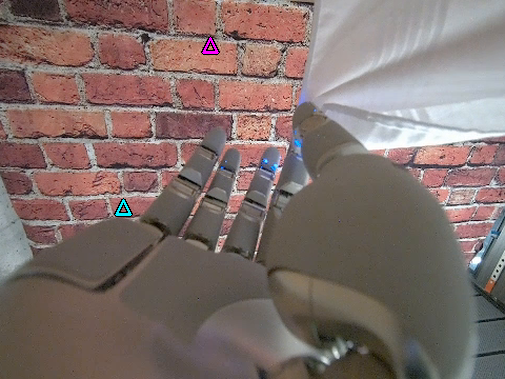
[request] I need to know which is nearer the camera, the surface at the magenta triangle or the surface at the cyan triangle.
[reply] surface at the magenta triangle
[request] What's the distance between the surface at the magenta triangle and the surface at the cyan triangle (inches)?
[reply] 17
